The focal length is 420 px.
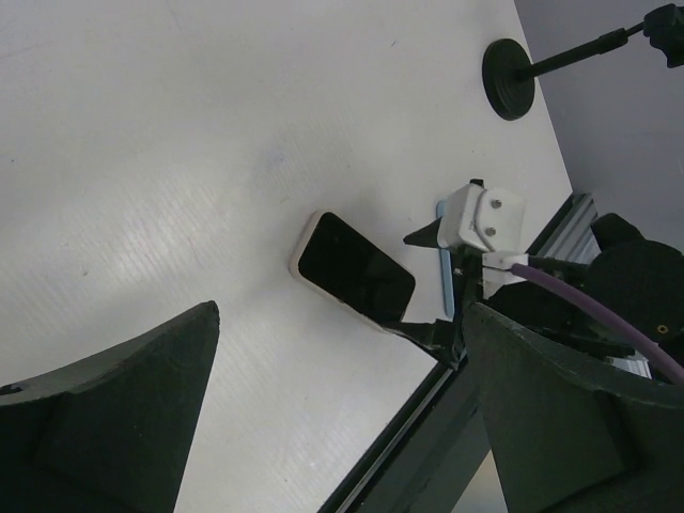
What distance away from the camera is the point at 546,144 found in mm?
671

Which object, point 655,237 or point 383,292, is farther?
point 655,237

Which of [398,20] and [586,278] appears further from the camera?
[398,20]

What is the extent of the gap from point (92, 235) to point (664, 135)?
0.77 m

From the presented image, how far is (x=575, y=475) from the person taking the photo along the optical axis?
0.254 feet

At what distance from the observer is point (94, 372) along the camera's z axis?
86 mm

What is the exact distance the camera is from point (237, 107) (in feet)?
1.17

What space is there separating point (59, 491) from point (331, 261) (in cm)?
34.0

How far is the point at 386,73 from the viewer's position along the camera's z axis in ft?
1.51

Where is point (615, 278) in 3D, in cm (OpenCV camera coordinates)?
(15.3, 0.9, 23.5)

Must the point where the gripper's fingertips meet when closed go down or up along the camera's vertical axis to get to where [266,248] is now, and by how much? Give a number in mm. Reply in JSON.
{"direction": "up", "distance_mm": 30}

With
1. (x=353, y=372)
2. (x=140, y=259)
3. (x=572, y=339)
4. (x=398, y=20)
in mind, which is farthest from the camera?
(x=398, y=20)

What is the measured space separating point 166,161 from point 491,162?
43.2 cm

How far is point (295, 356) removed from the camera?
392mm

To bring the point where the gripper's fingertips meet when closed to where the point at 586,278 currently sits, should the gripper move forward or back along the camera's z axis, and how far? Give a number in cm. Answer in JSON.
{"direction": "forward", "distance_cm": 9.2}

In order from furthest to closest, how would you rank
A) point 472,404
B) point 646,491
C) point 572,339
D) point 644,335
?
point 472,404 → point 572,339 → point 644,335 → point 646,491

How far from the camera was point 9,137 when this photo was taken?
0.870ft

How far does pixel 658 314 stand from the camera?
22.3cm

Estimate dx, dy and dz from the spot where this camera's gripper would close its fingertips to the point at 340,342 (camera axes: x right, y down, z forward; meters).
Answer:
(-0.003, 0.063, 0.274)

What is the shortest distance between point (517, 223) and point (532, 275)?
3.9 cm

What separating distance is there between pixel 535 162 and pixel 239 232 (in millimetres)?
503

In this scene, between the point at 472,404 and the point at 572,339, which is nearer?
the point at 572,339

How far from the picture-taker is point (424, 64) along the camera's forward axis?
49.9 centimetres

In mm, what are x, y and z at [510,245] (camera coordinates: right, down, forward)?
(104, -11, 262)

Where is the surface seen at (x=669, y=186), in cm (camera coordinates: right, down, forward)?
(52.7, -12.5, 67.2)

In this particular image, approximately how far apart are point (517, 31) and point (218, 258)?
0.57 metres

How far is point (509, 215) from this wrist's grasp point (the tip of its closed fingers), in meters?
0.16
